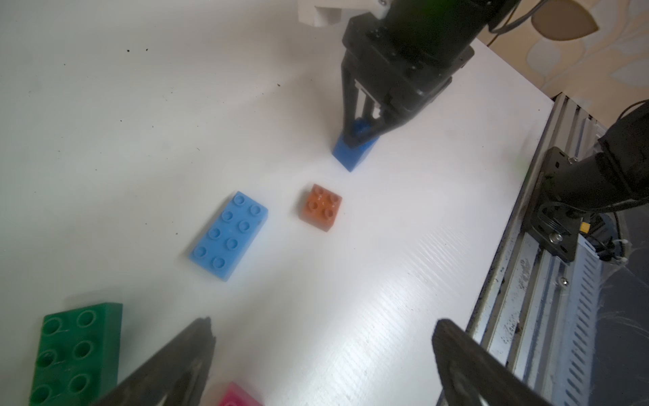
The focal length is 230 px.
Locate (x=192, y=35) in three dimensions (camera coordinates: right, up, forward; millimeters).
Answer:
(-158, 188, 274)

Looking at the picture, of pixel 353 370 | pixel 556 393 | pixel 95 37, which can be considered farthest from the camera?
pixel 95 37

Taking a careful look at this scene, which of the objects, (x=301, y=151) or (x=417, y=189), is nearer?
(x=301, y=151)

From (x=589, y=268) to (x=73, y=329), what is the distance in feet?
1.702

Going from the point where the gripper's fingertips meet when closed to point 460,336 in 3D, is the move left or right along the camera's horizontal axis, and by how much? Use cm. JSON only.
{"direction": "right", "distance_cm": 4.9}

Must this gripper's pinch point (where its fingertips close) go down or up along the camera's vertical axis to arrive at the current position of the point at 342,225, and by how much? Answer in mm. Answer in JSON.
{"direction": "up", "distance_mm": 28}

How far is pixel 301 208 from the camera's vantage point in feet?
0.735

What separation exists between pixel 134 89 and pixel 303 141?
174 mm

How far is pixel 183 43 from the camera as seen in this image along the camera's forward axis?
0.265 metres

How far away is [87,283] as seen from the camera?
0.528 ft

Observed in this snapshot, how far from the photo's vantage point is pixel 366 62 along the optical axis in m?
0.149

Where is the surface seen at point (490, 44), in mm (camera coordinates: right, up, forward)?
(375, 329, 507)

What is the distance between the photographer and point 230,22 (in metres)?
0.298

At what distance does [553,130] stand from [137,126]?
0.618 metres

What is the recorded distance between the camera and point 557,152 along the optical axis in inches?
14.42

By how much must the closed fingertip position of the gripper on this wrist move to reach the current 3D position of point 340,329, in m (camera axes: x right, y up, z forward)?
(0.015, -0.051, 0.097)

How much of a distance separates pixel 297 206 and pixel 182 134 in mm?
131

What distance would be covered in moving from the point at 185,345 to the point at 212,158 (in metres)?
0.178

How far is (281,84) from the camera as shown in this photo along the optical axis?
279 mm

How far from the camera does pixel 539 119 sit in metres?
0.411

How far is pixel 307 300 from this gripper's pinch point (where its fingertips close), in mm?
103

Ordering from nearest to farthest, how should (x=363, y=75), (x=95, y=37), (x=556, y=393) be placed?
1. (x=363, y=75)
2. (x=556, y=393)
3. (x=95, y=37)

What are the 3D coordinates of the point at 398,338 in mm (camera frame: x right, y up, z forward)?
(66, -114, 201)

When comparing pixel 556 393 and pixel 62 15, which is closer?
pixel 556 393

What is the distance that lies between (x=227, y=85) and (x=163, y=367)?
263 mm

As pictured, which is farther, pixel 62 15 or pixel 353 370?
pixel 62 15

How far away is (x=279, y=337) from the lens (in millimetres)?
178
